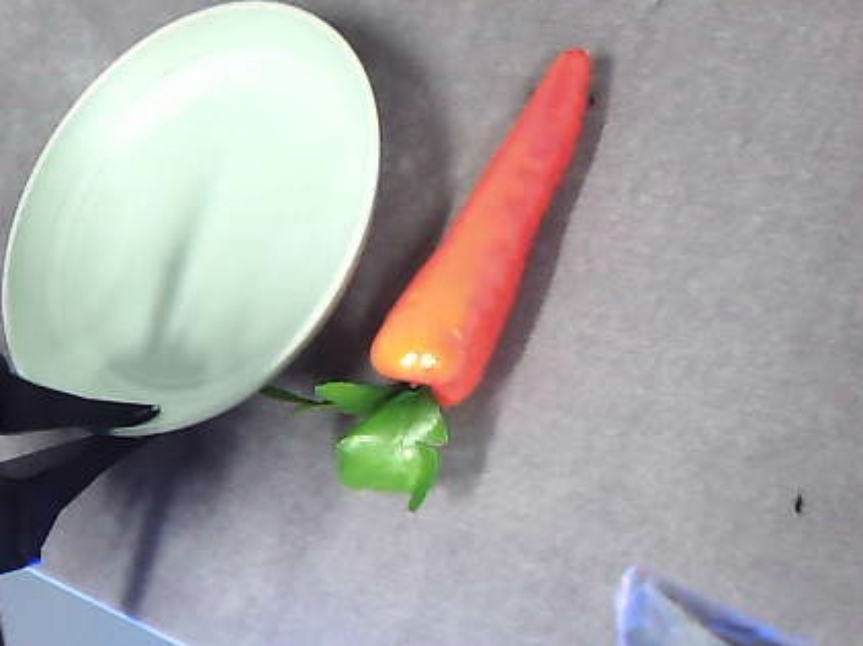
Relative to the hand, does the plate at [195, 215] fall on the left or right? Hmm, left.
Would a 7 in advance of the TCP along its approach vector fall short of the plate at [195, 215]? Yes
